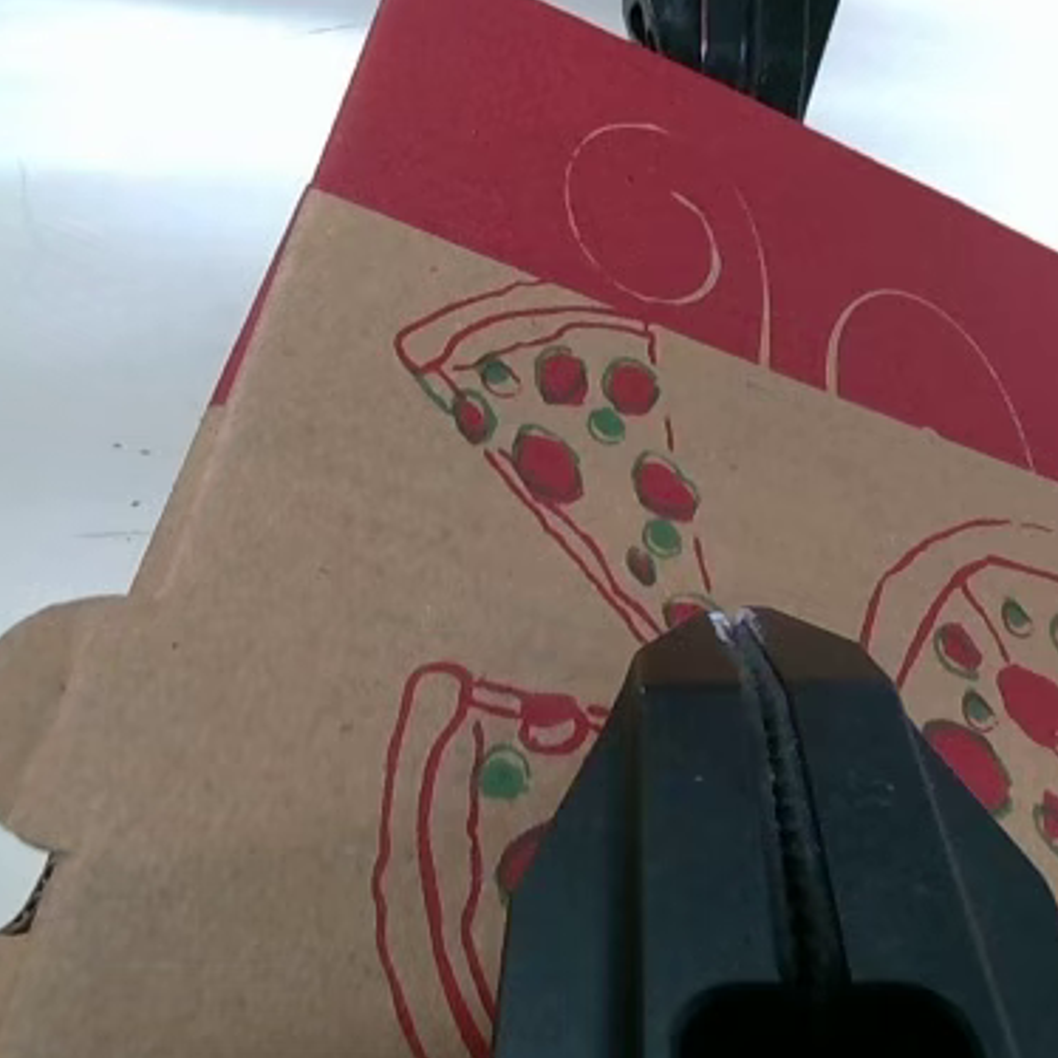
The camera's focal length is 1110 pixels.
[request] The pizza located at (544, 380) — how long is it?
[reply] 1.4 in.
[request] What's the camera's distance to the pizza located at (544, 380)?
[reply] 4.6 in.
